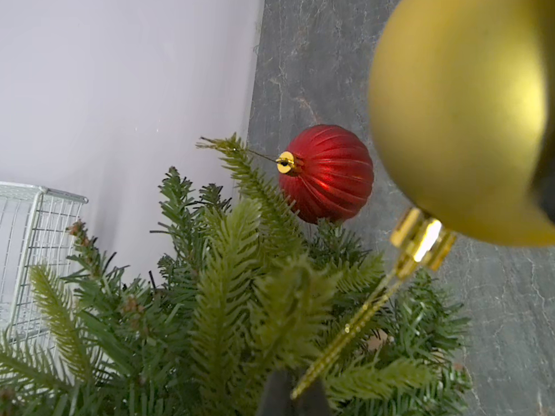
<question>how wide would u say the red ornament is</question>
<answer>0.053 m</answer>
